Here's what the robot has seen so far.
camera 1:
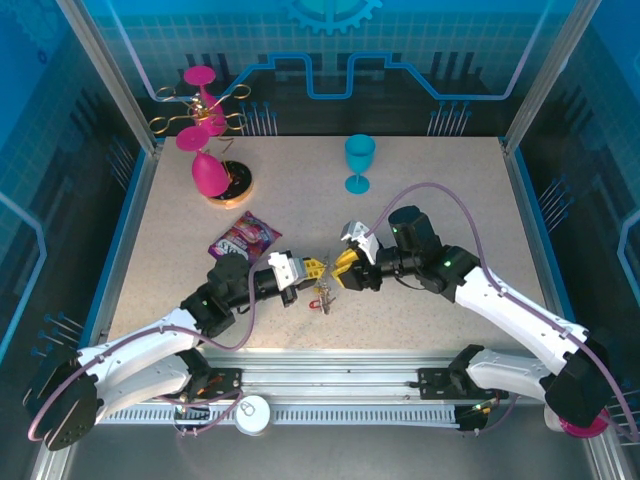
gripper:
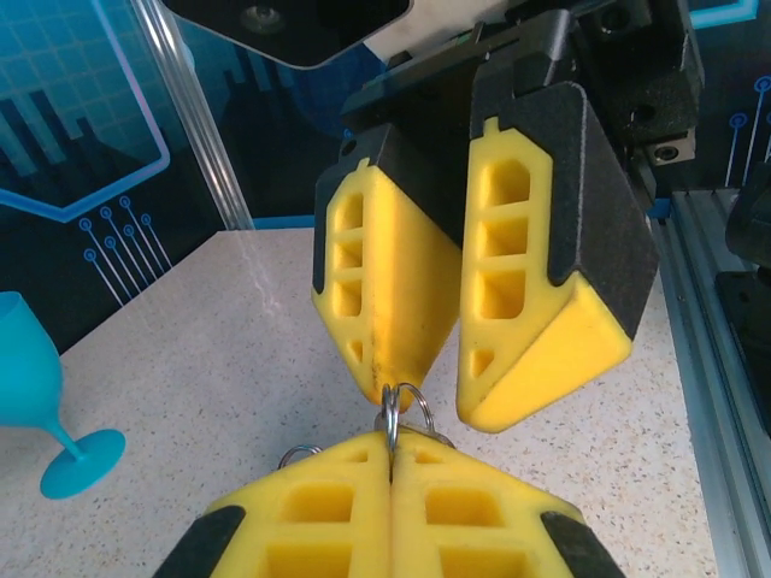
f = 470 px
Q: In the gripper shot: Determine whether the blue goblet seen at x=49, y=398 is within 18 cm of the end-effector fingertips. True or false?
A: False.
